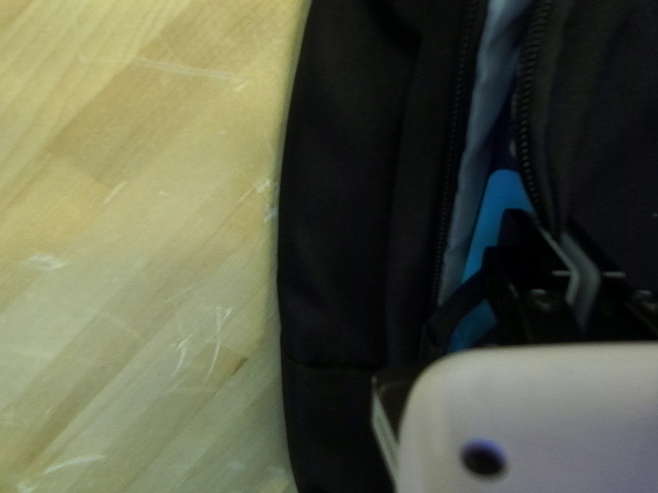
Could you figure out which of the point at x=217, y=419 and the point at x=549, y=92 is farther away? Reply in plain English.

Given the point at x=217, y=419 and the point at x=549, y=92, the farther one from the lens is the point at x=217, y=419.

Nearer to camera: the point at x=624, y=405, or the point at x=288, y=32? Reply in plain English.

Looking at the point at x=624, y=405 and the point at x=288, y=32, what sits nearer the lens is the point at x=624, y=405.

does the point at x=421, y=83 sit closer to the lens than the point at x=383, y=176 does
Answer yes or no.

Yes.

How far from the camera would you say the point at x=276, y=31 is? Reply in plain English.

From the lens, the point at x=276, y=31 is about 0.178 meters away.

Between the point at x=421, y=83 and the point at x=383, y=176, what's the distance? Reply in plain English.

The segment joining the point at x=421, y=83 and the point at x=383, y=176 has a length of 0.042 meters.

